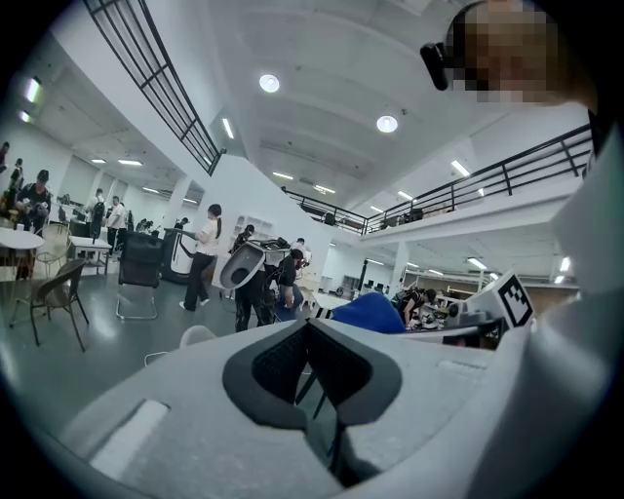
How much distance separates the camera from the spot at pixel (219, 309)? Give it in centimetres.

221.8 cm.

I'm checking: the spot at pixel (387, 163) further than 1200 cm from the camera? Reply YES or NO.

NO

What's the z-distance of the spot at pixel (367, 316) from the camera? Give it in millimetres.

Around 149 mm.

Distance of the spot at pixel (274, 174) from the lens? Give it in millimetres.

8178 mm.

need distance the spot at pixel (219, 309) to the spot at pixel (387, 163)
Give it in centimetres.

The distance is about 746.9 cm.

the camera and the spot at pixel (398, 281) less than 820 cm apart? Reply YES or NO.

YES

